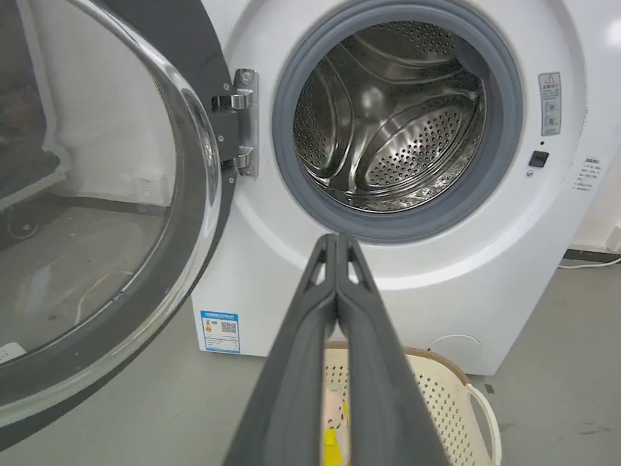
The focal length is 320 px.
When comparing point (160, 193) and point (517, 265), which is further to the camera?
point (517, 265)

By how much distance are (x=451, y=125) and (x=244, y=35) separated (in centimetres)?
52.9

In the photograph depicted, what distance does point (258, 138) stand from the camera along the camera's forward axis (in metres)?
0.44

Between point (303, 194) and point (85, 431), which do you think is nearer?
point (303, 194)

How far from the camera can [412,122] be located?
2.424ft

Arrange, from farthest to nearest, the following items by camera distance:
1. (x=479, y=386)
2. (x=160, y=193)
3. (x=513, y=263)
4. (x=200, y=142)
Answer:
(x=479, y=386) > (x=513, y=263) > (x=160, y=193) > (x=200, y=142)

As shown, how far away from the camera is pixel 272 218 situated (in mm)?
500

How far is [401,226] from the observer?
49.4 cm

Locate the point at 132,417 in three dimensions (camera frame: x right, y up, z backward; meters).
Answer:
(-0.305, -0.316, -0.567)

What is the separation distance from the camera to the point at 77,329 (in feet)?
1.02

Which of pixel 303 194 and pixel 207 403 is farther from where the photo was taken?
pixel 207 403

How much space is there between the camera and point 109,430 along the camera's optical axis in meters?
0.55

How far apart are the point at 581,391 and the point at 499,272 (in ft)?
1.40

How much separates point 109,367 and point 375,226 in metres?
0.37

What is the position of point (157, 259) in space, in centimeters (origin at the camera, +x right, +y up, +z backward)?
(-16.1, -2.8, -34.9)

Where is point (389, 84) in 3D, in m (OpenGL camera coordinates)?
(0.181, 0.343, -0.705)

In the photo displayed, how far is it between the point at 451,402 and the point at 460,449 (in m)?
0.07

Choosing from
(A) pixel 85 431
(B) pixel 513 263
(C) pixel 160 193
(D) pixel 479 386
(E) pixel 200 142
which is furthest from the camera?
(D) pixel 479 386

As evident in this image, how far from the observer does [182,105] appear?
24.7cm

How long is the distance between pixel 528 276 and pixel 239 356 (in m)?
0.57

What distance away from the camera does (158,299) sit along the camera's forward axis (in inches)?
11.82

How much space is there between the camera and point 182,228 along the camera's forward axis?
1.086 feet

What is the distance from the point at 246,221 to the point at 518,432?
63.1 cm
